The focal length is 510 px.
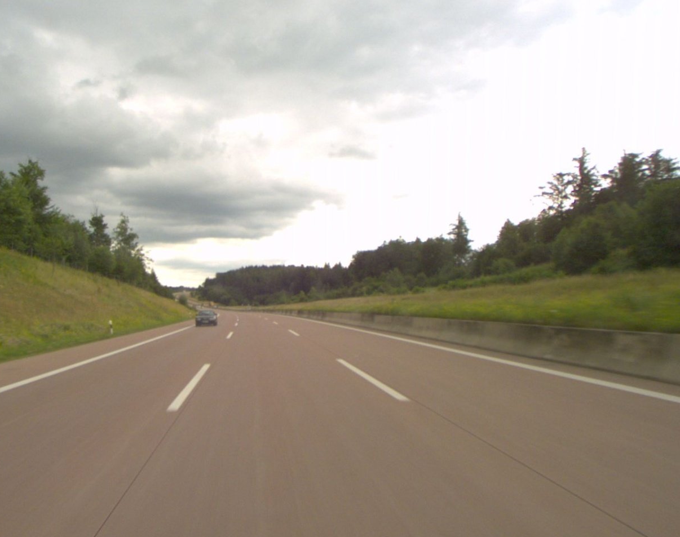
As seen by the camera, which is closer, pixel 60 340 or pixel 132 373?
pixel 132 373

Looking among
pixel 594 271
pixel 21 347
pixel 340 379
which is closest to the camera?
pixel 340 379

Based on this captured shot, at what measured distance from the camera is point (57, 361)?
50.5 feet

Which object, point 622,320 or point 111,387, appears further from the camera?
point 622,320

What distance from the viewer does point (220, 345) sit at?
67.3ft

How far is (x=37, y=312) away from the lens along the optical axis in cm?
3169

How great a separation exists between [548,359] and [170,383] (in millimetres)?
8801

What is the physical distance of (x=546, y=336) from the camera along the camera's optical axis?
43.9ft

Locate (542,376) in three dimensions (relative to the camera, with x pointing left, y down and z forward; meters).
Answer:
(-4.01, 2.27, 11.38)

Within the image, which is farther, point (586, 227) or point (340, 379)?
point (586, 227)

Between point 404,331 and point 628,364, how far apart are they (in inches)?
559

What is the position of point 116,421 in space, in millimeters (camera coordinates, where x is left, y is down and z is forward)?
(3315, 2257, 6946)

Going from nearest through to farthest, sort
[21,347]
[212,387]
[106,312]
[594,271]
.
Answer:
[212,387], [21,347], [106,312], [594,271]

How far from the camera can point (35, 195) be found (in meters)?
70.8

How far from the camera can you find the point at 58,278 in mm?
52809

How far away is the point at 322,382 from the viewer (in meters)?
10.6

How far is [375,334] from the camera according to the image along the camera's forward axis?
25.5 metres

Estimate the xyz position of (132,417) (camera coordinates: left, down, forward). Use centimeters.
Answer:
(321, 227, 723)

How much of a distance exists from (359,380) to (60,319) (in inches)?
1196

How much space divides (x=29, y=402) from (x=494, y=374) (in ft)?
31.1

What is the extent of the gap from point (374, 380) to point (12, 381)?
8638 mm

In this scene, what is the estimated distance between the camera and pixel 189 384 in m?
10.4

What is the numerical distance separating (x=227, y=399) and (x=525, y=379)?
6.00 meters
